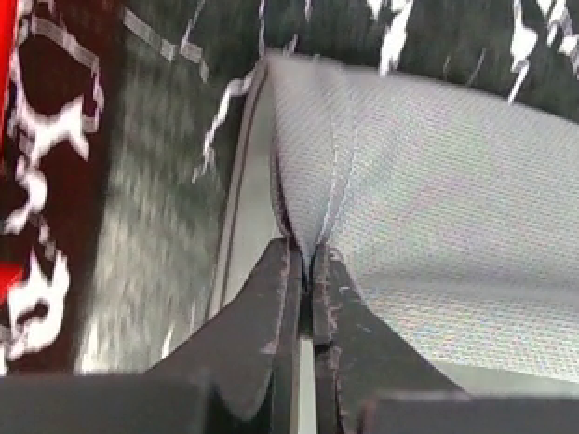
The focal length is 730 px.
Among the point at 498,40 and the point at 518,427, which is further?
the point at 498,40

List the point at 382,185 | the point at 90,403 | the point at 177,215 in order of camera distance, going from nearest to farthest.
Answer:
1. the point at 90,403
2. the point at 382,185
3. the point at 177,215

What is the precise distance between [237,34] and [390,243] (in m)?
0.07

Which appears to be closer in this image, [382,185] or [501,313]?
[382,185]

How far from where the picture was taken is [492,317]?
8.34 inches

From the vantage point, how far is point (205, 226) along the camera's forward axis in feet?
0.70

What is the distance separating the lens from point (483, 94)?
208 mm

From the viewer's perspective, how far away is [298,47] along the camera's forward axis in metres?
0.21

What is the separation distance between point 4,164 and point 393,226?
0.11 metres

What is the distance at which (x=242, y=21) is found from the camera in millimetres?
204

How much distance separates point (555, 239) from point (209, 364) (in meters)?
0.15

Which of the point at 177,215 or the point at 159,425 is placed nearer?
the point at 159,425

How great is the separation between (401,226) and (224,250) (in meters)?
0.05

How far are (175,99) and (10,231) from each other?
0.195ft

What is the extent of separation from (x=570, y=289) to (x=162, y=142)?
127 millimetres

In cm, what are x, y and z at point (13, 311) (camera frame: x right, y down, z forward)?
(-7.8, 2.7, 21.2)

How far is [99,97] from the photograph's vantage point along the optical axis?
0.667 feet

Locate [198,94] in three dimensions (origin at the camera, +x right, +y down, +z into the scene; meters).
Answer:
(-0.026, -0.035, 0.206)

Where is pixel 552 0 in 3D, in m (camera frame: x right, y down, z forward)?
(0.080, -0.065, 0.212)

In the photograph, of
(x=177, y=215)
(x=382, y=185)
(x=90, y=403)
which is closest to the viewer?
(x=90, y=403)

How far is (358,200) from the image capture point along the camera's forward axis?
0.19 metres

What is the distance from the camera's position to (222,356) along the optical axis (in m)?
0.09

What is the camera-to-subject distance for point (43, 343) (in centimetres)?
21.5
